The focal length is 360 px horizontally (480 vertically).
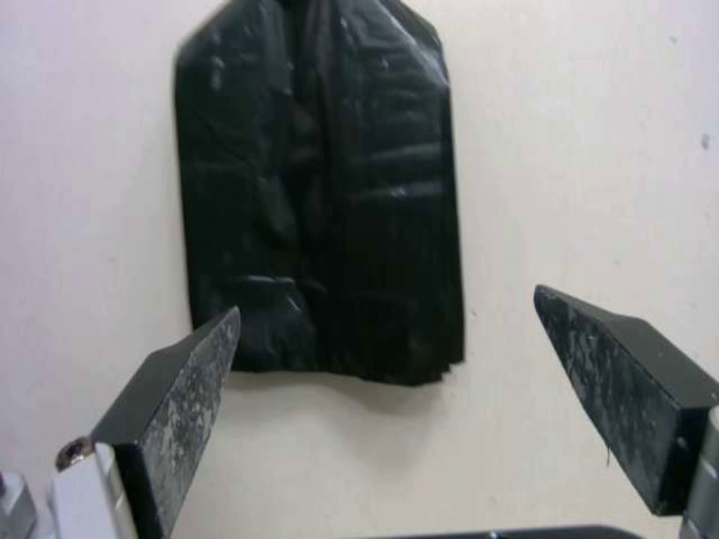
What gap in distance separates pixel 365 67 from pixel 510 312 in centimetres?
26.5

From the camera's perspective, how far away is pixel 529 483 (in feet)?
1.465

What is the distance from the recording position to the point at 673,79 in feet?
1.232

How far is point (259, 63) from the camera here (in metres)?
0.397

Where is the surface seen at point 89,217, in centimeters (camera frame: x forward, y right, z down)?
(51.0, -38.4, -5.7)

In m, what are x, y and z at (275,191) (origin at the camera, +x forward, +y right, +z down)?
(0.413, -0.097, -0.068)

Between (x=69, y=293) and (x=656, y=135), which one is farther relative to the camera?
(x=69, y=293)

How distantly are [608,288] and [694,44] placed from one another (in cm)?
20.2

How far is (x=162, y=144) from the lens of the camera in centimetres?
47.7

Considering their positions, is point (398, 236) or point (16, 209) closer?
point (398, 236)

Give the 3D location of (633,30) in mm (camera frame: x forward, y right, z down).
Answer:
(376, 285, -189)

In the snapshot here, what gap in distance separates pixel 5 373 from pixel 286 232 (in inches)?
20.32

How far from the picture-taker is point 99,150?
0.495 meters

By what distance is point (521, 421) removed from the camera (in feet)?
1.443

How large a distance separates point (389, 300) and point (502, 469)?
0.225m

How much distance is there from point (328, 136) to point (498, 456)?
35.2 cm

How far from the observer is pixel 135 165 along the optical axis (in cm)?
48.8

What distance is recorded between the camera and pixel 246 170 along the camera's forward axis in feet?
1.338

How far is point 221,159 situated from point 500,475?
43.9cm

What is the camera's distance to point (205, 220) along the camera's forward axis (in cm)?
41.8
